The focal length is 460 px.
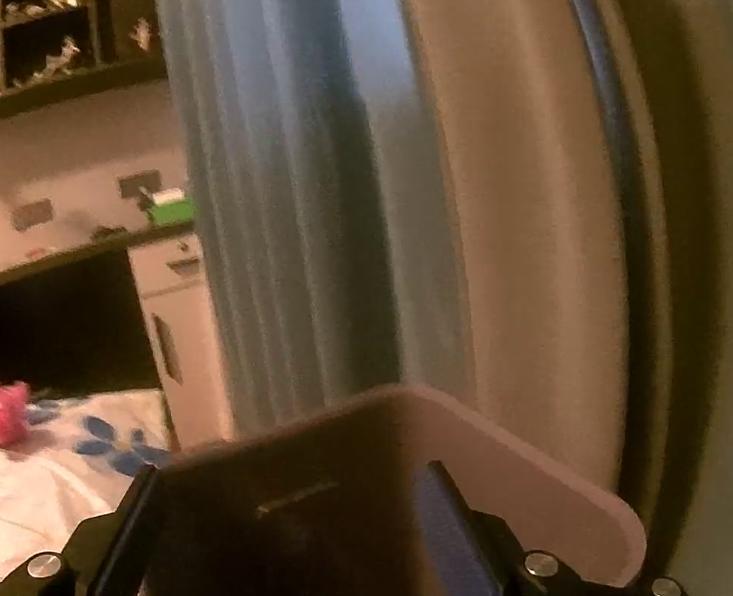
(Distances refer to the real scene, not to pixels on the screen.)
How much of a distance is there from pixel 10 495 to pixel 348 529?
260 mm

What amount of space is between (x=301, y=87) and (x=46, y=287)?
1248 mm

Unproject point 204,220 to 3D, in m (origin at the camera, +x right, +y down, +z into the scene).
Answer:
(-0.402, -0.204, 1.118)

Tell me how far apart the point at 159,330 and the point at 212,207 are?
446 millimetres

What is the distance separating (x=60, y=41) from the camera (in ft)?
4.070

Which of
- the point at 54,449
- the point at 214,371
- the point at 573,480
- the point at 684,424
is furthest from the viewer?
the point at 214,371

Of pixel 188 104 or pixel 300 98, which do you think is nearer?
pixel 300 98

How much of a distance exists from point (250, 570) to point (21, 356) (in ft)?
4.846

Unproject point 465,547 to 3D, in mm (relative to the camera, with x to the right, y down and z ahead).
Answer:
(21, 46, 79)

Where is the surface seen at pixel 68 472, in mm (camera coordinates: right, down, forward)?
(-222, 128, 279)

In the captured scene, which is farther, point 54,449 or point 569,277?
point 54,449

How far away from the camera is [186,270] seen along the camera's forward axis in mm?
1246

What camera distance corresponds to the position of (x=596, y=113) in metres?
0.214

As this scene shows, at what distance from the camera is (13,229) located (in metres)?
1.402

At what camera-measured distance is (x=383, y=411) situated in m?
0.333

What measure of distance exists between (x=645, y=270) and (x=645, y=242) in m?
0.015

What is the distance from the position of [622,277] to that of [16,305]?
1.662 meters

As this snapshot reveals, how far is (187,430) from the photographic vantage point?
51.91 inches

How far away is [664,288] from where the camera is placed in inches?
9.16

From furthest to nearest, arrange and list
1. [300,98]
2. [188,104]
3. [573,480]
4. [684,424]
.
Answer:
[188,104] > [300,98] > [684,424] > [573,480]

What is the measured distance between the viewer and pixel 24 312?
1266mm

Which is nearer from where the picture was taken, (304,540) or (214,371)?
(304,540)

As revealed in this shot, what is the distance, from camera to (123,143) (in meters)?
1.583
